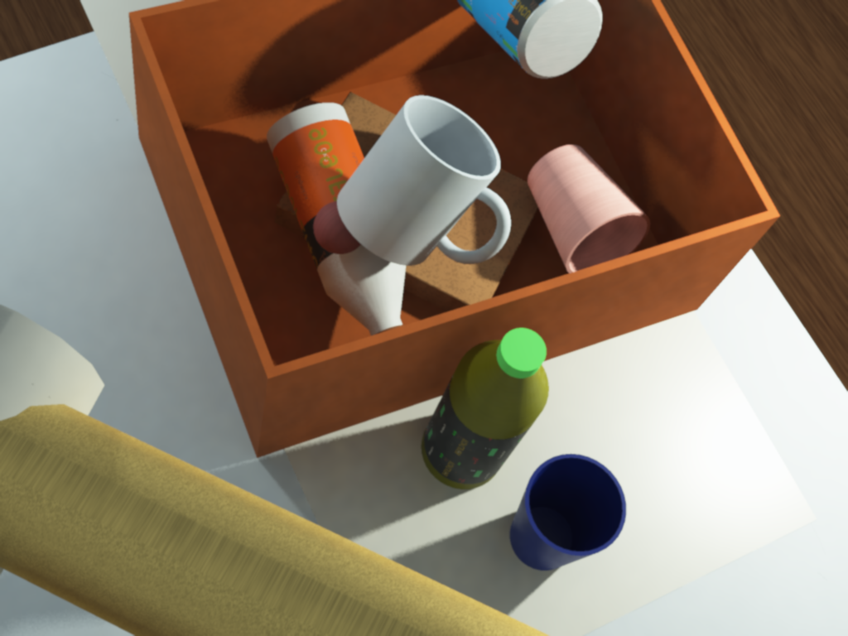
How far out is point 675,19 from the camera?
2.113 meters

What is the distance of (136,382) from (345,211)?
0.220 metres

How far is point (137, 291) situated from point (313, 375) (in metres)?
0.233

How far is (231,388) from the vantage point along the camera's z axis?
980 millimetres

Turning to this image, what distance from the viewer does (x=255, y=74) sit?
1028mm

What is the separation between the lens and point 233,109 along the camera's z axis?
1.064 metres

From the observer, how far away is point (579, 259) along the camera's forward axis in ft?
3.384

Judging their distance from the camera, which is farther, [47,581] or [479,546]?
[479,546]

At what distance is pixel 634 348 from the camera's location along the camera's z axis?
1.053 m

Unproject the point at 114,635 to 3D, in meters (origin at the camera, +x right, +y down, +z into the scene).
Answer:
(-0.221, 0.227, 0.892)

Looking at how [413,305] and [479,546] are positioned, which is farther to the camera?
[413,305]

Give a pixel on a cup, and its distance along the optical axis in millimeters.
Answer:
(567, 513), 970 millimeters

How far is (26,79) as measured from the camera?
3.488 feet

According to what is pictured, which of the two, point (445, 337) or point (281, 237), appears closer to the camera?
point (445, 337)

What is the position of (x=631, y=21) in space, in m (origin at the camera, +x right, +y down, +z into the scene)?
(0.171, -0.244, 1.028)

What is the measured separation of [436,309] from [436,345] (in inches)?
6.02

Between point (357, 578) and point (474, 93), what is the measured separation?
2.397 feet

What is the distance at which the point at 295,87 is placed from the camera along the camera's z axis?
1070mm
